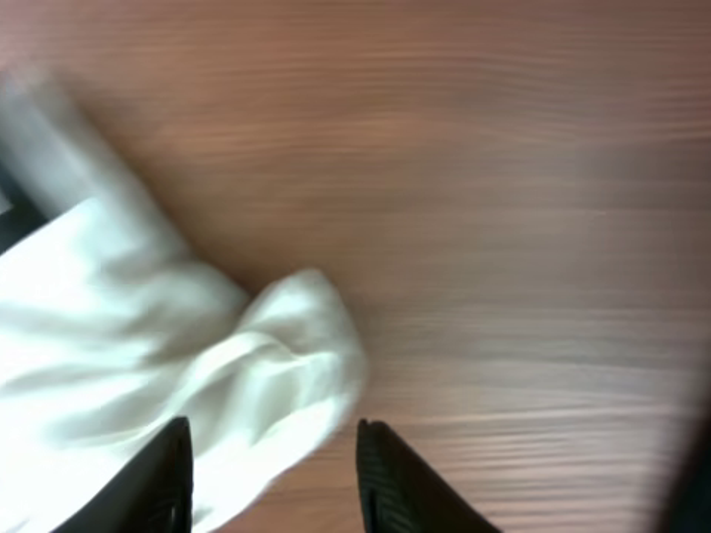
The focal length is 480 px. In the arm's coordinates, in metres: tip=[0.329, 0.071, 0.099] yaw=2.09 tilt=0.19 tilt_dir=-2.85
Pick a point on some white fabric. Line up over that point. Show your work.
White fabric: at (91, 341)
Going straight down, the gripper lands at: (275, 285)
Gap right in the picture ≈ -0.060 m
Gap up in the picture ≈ -0.005 m
Picture right, in the arm's axes = (cos(yaw), sin(yaw)) = (cos(2.09), sin(2.09)) = (-0.496, 0.868)
Picture up, in the arm's axes = (-sin(yaw), cos(yaw)) = (-0.868, -0.496)
Move = gap right × picture right + gap up × picture up = -0.060 × (-0.496, 0.868) + (-0.005) × (-0.868, -0.496) = (0.034, -0.050) m
Goal = tip + move = (0.329, 0.071) + (0.034, -0.050) = (0.363, 0.021) m
Distance to move = √(0.034² + (-0.050)²) = 0.060 m
Lined up to begin with (within 0.02 m)? 0.060 ≥ 0.02, so no
